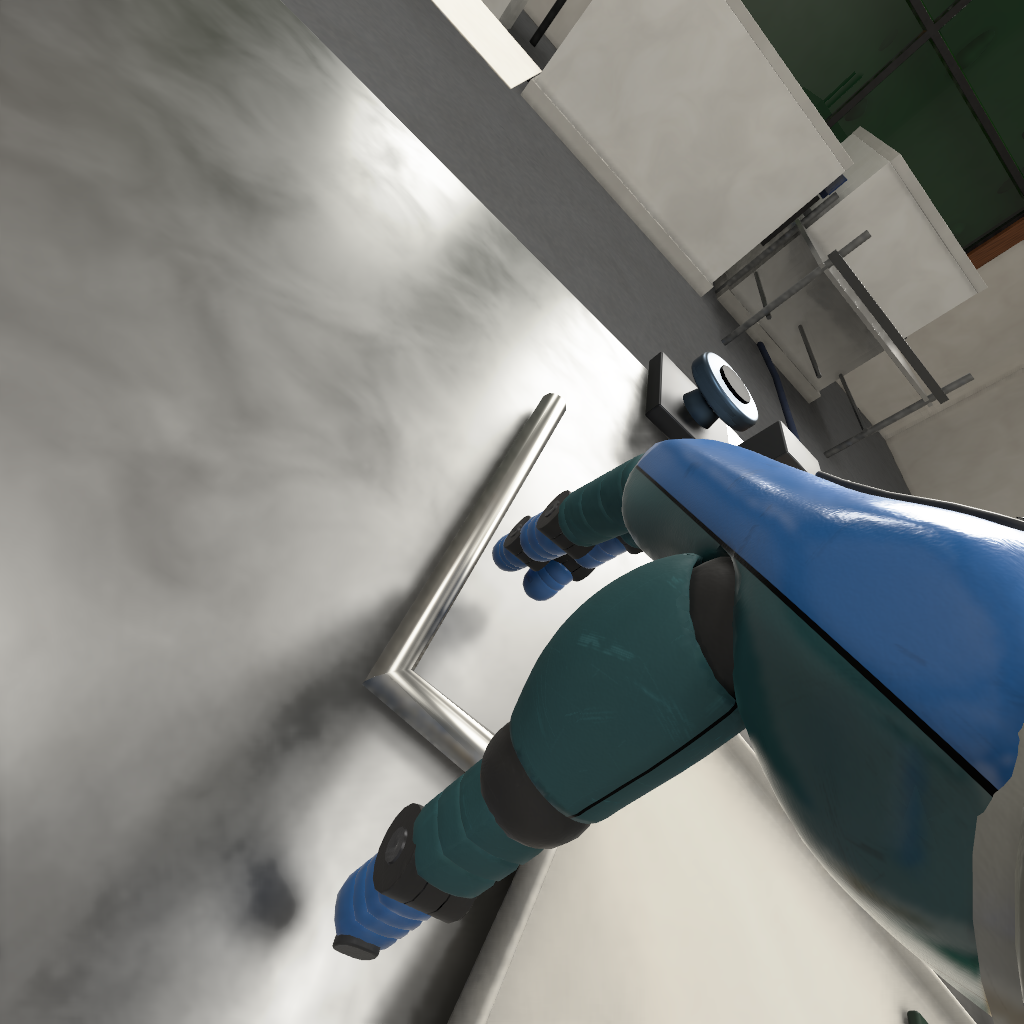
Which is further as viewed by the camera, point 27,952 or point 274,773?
point 274,773

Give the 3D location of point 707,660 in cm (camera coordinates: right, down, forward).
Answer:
(2.8, 2.1, 8.0)

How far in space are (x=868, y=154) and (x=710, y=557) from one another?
5.93 metres

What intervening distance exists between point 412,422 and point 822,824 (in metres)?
0.22

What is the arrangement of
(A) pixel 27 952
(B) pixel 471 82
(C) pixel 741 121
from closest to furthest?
(A) pixel 27 952
(B) pixel 471 82
(C) pixel 741 121

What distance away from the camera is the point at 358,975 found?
0.14m

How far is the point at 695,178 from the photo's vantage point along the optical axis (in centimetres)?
409.6

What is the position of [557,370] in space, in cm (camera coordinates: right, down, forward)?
(3.0, -9.3, 37.2)

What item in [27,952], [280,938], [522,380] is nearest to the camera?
[27,952]

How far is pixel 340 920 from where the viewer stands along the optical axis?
11.9 cm

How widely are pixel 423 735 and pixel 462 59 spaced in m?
4.37

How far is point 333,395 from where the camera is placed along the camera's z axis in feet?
0.76

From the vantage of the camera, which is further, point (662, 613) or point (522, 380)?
point (522, 380)

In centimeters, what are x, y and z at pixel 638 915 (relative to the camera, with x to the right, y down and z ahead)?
(4.3, 13.6, 19.1)

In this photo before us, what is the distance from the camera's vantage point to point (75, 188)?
0.20 m

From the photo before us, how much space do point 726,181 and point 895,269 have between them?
1.70 m

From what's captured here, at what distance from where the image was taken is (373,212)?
31.8 centimetres

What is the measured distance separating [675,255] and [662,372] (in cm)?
456.2

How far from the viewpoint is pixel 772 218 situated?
4.16 m

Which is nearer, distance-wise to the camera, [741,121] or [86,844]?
[86,844]

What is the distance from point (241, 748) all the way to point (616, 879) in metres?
0.13

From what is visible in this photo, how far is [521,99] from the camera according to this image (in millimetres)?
3928

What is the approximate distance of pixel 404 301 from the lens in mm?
295
